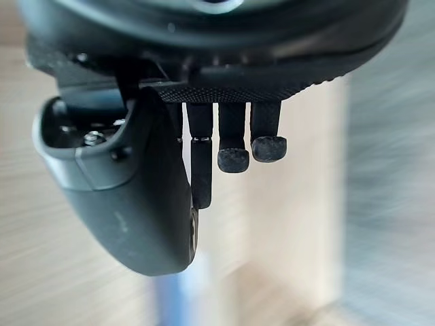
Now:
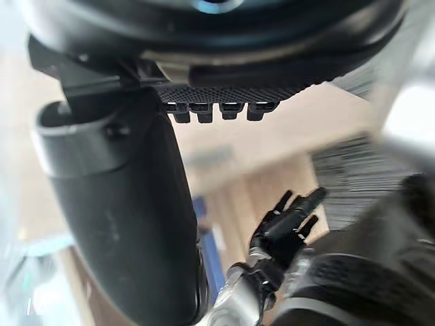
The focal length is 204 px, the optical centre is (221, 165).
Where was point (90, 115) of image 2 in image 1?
on the gripper
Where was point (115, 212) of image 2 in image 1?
on the gripper
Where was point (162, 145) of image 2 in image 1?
on the gripper
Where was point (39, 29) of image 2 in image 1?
on the gripper
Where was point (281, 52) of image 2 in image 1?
on the gripper
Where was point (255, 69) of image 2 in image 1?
on the gripper
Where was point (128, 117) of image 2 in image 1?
on the gripper
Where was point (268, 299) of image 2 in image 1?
out of view
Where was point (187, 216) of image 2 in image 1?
on the gripper
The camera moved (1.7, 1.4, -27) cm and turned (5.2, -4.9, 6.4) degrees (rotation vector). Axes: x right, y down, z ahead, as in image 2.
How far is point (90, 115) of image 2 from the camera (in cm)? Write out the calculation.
Same point in image 1: it moves with the camera, so can't triangulate
Depth by eye ≈ 4.7 cm
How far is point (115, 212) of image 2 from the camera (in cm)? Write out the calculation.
Same point in image 1: it moves with the camera, so can't triangulate
Depth by eye ≈ 5.2 cm
